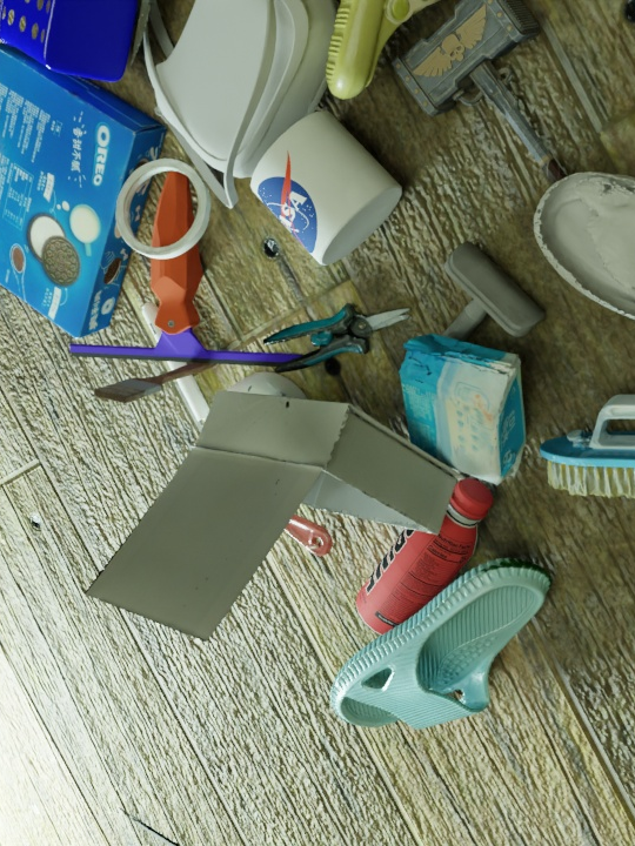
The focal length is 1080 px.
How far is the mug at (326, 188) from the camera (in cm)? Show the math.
Edges: (277, 138), (370, 235)
True size across the view ≈ 11.4 cm
Size in pixels = √((370 - 277)² + (235 - 138)²) = 134 px
Depth = focal length · true size / size in pixels = 1080 · 11.4 / 134 = 91.9 cm
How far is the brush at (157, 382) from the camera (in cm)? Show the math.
Edges: (96, 396), (213, 365)
True size across the view ≈ 11.7 cm
Size in pixels = √((213 - 96)² + (396 - 365)²) = 121 px
Depth = focal length · true size / size in pixels = 1080 · 11.7 / 121 = 104.4 cm
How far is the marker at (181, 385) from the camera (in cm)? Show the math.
Edges: (144, 302), (203, 422)
True size across the view ≈ 13.7 cm
Size in pixels = √((203 - 144)² + (422 - 302)²) = 134 px
Depth = focal length · true size / size in pixels = 1080 · 13.7 / 134 = 110.4 cm
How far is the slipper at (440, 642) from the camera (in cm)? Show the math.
Edges: (348, 723), (548, 574)
True size across the view ≈ 22.8 cm
Size in pixels = √((548 - 348)² + (723 - 574)²) = 249 px
Depth = focal length · true size / size in pixels = 1080 · 22.8 / 249 = 98.9 cm
